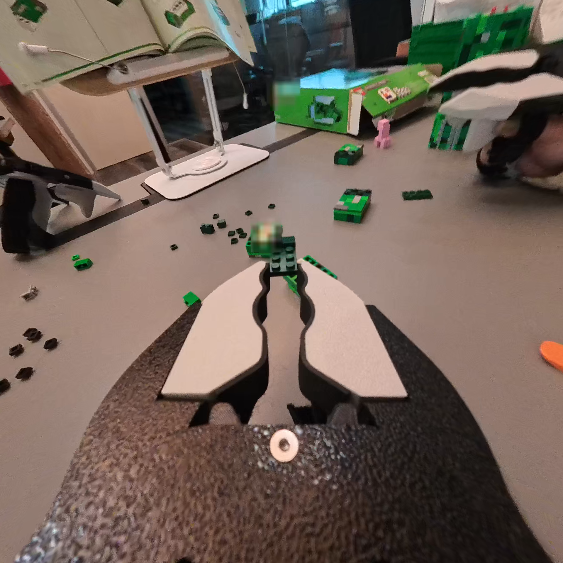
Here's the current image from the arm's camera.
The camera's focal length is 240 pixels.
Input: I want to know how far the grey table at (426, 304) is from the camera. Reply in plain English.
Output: The depth at the grey table at (426, 304) is 18.9 cm.
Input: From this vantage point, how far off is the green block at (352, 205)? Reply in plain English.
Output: The image puts the green block at (352, 205) at a depth of 27.5 cm.
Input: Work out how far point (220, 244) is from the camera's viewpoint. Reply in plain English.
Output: The depth of point (220, 244) is 29.1 cm.
